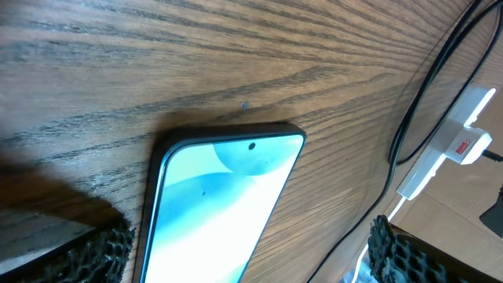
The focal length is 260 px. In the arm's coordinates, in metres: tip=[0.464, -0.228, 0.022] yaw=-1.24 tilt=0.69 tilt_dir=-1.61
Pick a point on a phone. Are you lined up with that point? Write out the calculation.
Phone: at (220, 205)
Spot straight below the gripper: (218, 195)
Offset right in the image ~ 0.001 m
Offset up in the image ~ -0.008 m
Image right, in the arm's axes = (cos(yaw), sin(yaw)) = (cos(-1.24), sin(-1.24)) = (0.325, -0.946)
Image up, in the arm's axes = (-sin(yaw), cos(yaw)) = (0.946, 0.325)
Move = offset right * image right + offset up * image up = 0.001 * (0.325, -0.946) + (-0.008) * (0.946, 0.325) = (-0.007, -0.004) m
Target = tip + move = (0.464, -0.228) + (-0.007, -0.004) = (0.457, -0.232) m
Length of the move = sqrt((-0.007)**2 + (-0.004)**2) = 0.008 m
Lined up (within 0.02 m)? 0.008 < 0.02, so yes
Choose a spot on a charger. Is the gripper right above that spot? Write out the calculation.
Charger: at (465, 145)
Spot straight below the gripper: (218, 195)
Offset right in the image ~ 0.374 m
Offset up in the image ~ -0.142 m (measured in the arm's xy plane; from this camera angle, the point appears above the landing spot)
Image right, in the arm's axes = (cos(yaw), sin(yaw)) = (cos(-1.24), sin(-1.24)) = (0.325, -0.946)
Image up, in the arm's axes = (-sin(yaw), cos(yaw)) = (0.946, 0.325)
Move = offset right * image right + offset up * image up = 0.374 * (0.325, -0.946) + (-0.142) * (0.946, 0.325) = (-0.013, -0.400) m
Target = tip + move = (0.464, -0.228) + (-0.013, -0.400) = (0.451, -0.628) m
Length of the move = sqrt((-0.013)**2 + (-0.400)**2) = 0.400 m
Lined up (within 0.02 m)? 0.400 >= 0.02, so no
